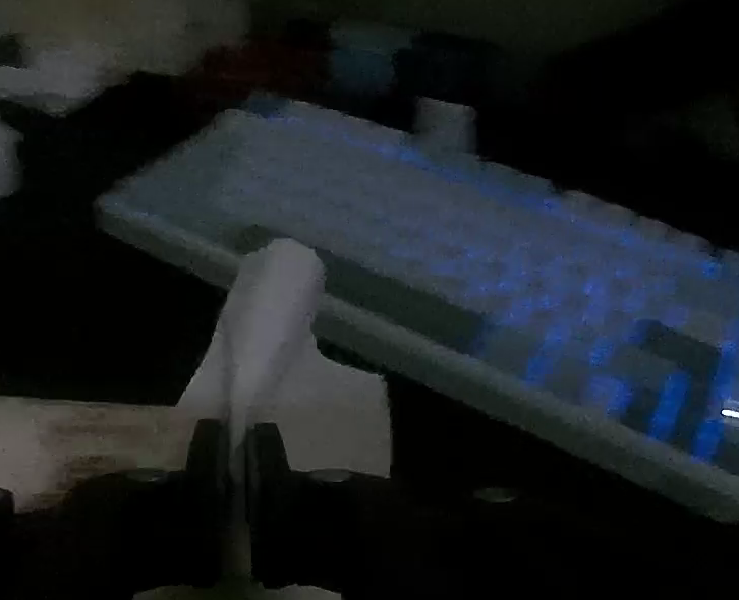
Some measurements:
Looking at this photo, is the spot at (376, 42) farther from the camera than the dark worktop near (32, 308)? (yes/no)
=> yes
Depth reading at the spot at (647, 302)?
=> 314mm
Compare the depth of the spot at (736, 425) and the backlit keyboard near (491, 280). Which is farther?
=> the backlit keyboard near (491, 280)
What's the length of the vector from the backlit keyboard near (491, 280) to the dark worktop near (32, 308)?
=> 204mm
